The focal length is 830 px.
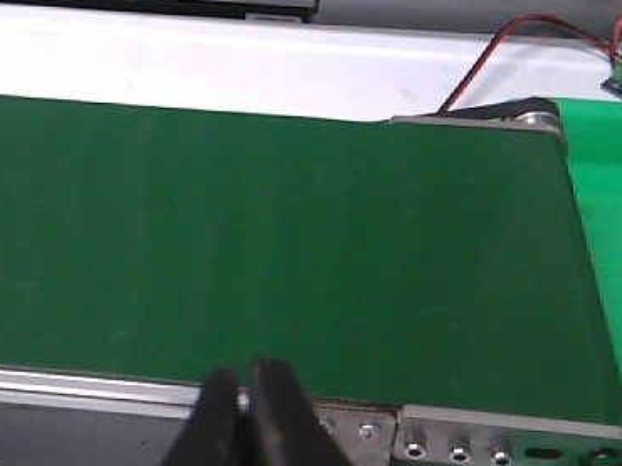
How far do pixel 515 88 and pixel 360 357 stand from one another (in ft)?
0.912

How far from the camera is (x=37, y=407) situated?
0.955 feet

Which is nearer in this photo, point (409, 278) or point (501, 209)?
point (409, 278)

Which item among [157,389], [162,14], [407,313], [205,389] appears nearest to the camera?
[205,389]

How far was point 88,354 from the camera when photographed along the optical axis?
0.949 feet

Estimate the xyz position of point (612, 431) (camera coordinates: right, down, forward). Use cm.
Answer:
(9.7, 6.4, 28.1)

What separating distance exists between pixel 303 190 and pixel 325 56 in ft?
0.662

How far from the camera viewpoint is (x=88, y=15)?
0.546 m

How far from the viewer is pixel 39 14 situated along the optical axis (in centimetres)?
54.4

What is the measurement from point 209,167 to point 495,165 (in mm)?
125

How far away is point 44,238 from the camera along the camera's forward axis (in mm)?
325

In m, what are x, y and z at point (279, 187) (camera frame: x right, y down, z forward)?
(-0.013, -0.019, 0.353)

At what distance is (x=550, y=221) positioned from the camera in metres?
0.348

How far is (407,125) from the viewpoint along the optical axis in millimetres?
384

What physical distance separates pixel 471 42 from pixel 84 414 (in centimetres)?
36.6

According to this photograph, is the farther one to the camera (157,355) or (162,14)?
(162,14)

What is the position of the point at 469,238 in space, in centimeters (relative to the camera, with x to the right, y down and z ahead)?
(6.3, 0.2, 33.9)

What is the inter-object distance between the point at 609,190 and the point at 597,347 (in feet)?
0.565

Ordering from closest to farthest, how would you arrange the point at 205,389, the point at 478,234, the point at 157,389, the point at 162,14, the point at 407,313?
1. the point at 205,389
2. the point at 157,389
3. the point at 407,313
4. the point at 478,234
5. the point at 162,14

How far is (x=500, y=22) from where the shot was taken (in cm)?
55.6

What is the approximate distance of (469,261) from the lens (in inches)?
13.02

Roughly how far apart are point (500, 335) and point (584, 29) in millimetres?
319
